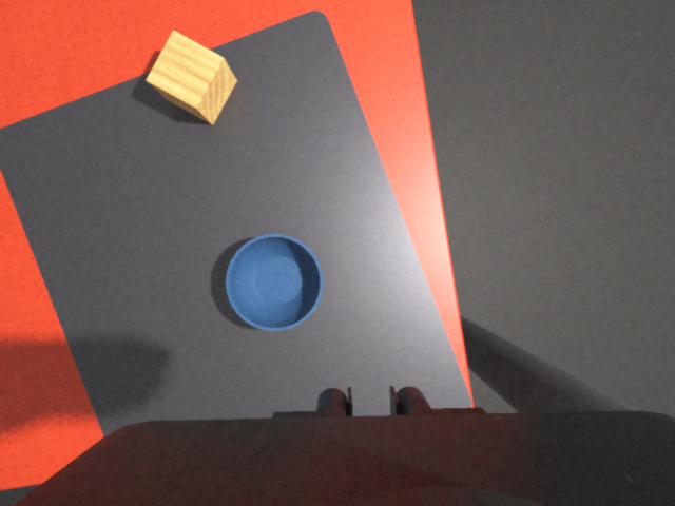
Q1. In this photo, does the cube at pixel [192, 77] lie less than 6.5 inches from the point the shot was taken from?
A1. No.

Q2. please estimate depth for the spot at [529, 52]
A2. 53.4 inches.

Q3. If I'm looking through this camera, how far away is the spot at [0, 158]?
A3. 17.3 inches.

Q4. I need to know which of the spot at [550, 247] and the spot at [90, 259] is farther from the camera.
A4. The spot at [550, 247].

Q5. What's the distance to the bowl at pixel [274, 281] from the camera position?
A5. 17.2 inches.

